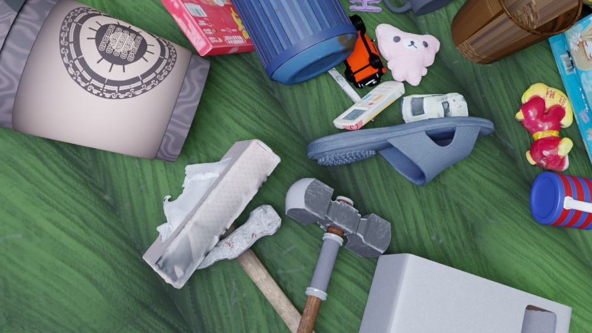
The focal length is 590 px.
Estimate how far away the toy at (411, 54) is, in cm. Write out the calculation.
Endpoints: (375, 32), (439, 49)
Actual size ≈ 9.6 cm
Size in the image = √((439 - 375)² + (49 - 32)²) = 66 px
Depth = focal length × actual size / size in the image = 590 × 9.6 / 66 = 85.8 cm
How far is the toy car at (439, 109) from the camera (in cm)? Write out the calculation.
Endpoints: (401, 110), (466, 102)
Actual size ≈ 9.5 cm
Size in the image = √((466 - 401)² + (110 - 102)²) = 65 px
Depth = focal length × actual size / size in the image = 590 × 9.5 / 65 = 86.2 cm
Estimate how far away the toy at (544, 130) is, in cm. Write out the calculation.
Endpoints: (544, 83), (544, 169)
Actual size ≈ 12.8 cm
Size in the image = 169 - 83 = 86 px
Depth = focal length × actual size / size in the image = 590 × 12.8 / 86 = 87.8 cm
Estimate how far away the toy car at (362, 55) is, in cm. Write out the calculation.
Endpoints: (349, 16), (376, 84)
Actual size ≈ 10.3 cm
Size in the image = √((376 - 349)² + (84 - 16)²) = 73 px
Depth = focal length × actual size / size in the image = 590 × 10.3 / 73 = 83.2 cm
